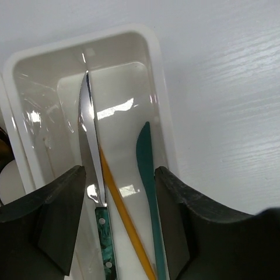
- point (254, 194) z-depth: 208 millimetres.
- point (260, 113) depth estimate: 194 millimetres.
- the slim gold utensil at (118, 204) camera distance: 210 millimetres.
